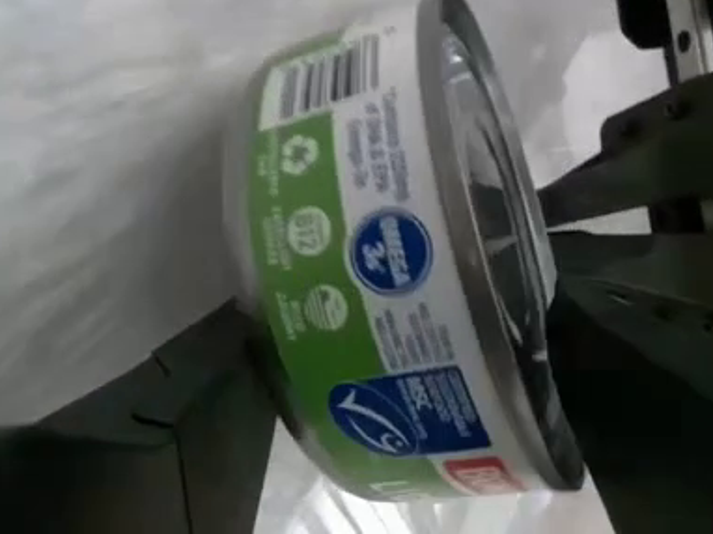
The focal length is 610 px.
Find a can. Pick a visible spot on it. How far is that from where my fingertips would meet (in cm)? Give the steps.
Where the fingertips would meet: at (414, 309), depth ≈ 11.0 cm
Can: at (383, 219), depth ≈ 7.7 cm
Forward = object depth - fingertip depth = 7.7 - 11.0 = -3.3 cm
Right of the fingertips ≈ -0.7 cm
Down from the fingertips ≈ -1.7 cm
Straight-line distance = √(forward² + right² + down²) = √((-3.3)² + (-0.7)² + (-1.7)²) = 3.8 cm
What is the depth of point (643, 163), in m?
0.153
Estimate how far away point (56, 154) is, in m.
0.098
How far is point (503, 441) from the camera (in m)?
0.081
